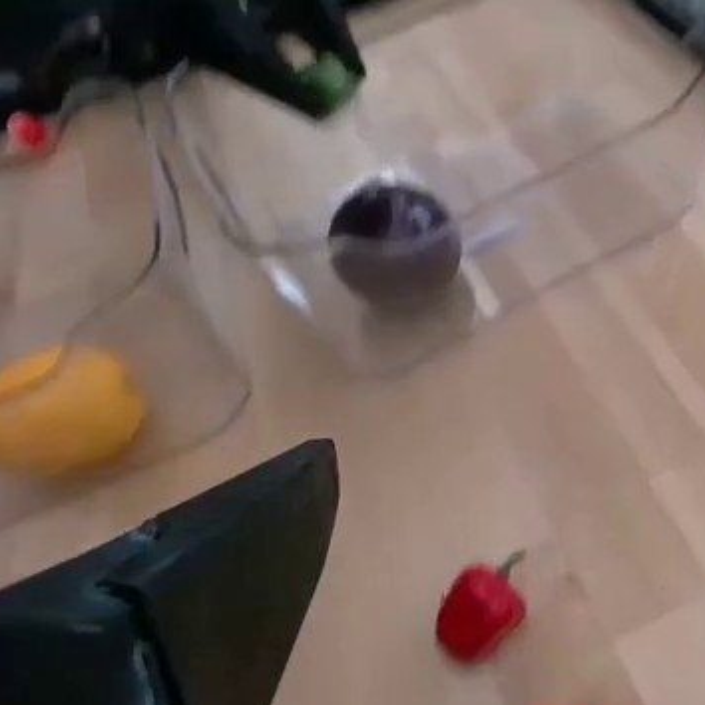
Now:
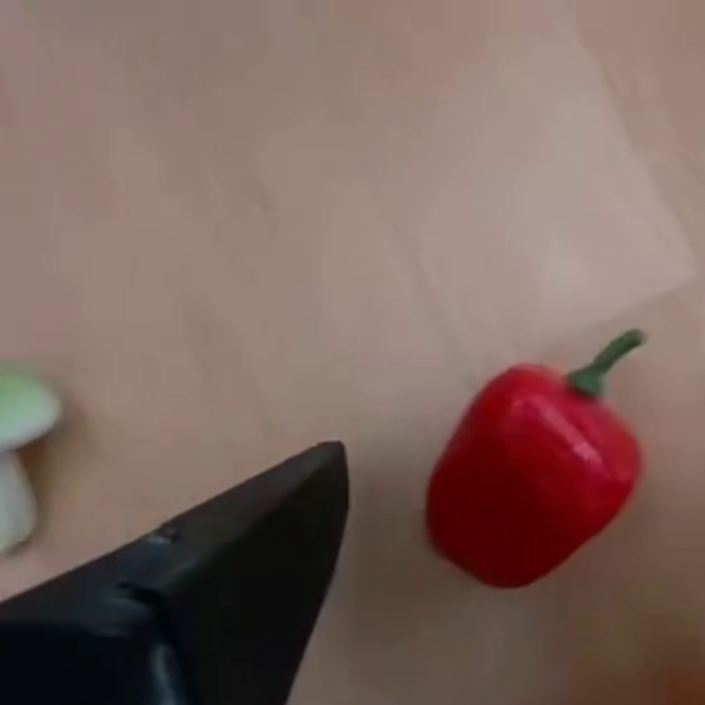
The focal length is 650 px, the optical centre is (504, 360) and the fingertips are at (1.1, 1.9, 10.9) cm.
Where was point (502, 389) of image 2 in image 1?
[468, 574]
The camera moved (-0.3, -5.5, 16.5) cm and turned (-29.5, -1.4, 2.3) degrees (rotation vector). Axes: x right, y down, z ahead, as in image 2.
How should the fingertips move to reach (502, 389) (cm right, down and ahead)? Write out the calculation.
In image 1: (468, 574)
Lens distortion: small
Without the rotation = (468, 574) rotated by (29.5, 1.4, -2.3) degrees = (487, 231)
Shift in y = 231 - 389 = -158 px
Pixels from centre = 231 - 360 = -129 px
Depth = (focal length × move down - pixels from centre × move ahead) / shift = (650 × (-5.5) - (-129) × 16.5) / (-158) = (-3575 - (-2128.5)) / (-158) = -1446.5 / (-158) = 9.2 cm
Right of the camera = (x - centre x) × depth / focal length = (502 - 504) × 9.2 / 650 = 0.0 cm
Down from the camera = (y - centre y) × depth / focal length = (389 - 360) × 9.2 / 650 = 0.4 cm
Offset = (right, down, depth) - fingertips = (0.0, 0.4, 9.2) - (1.1, 1.9, 10.9) = (-1.1, -1.5, -1.7) cm
Would closing now pinch that exact spot? no
